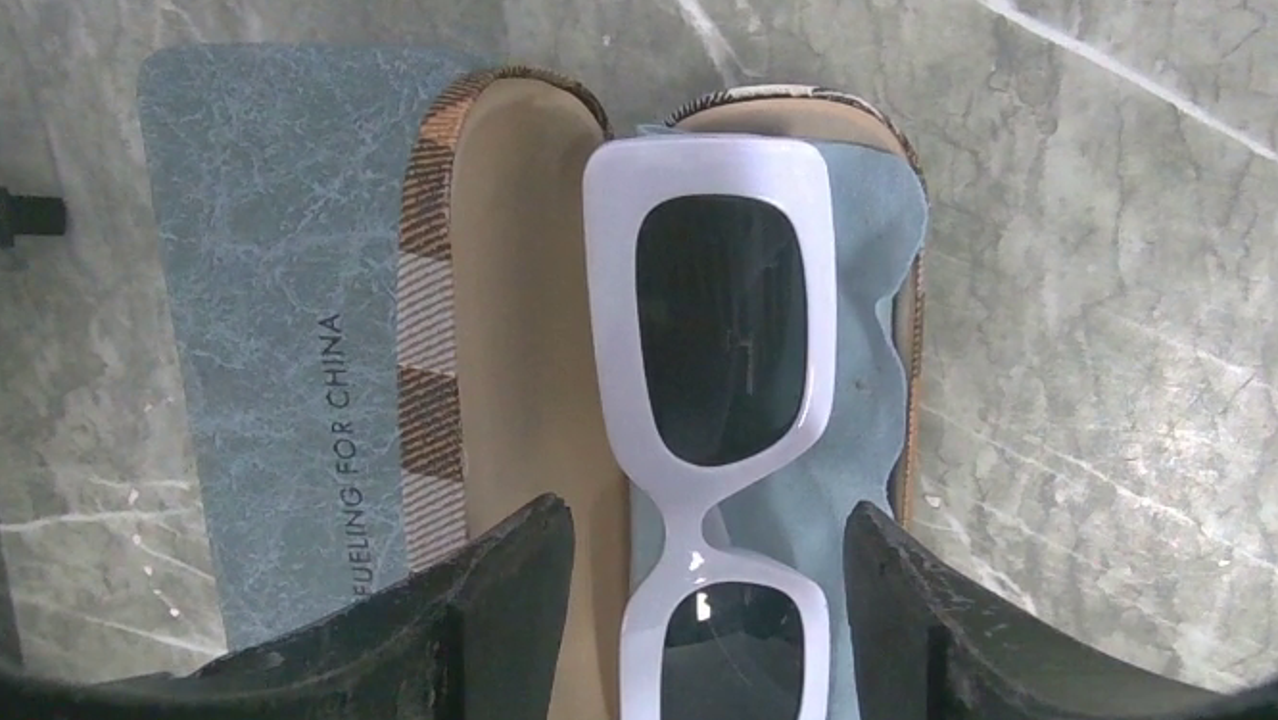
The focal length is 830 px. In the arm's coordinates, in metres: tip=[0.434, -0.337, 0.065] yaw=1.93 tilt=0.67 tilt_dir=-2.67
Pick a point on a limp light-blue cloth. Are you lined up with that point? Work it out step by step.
Limp light-blue cloth: at (789, 511)
Going straight down, the gripper lands at: (713, 491)
Gap right in the picture ≈ 0.014 m
Gap up in the picture ≈ -0.005 m
Picture right, in the arm's axes = (cos(yaw), sin(yaw)) = (cos(1.93), sin(1.93)) = (-0.352, 0.936)
Picture up, in the arm's axes = (-sin(yaw), cos(yaw)) = (-0.936, -0.352)
Move = gap right * picture right + gap up * picture up = 0.014 * (-0.352, 0.936) + (-0.005) * (-0.936, -0.352) = (0.000, 0.015) m
Goal = tip + move = (0.434, -0.337) + (0.000, 0.015) = (0.434, -0.322) m
Length of the move = sqrt(0.000^2 + 0.015^2) = 0.015 m
Lined up (within 0.02 m)? 0.015 < 0.02, so yes
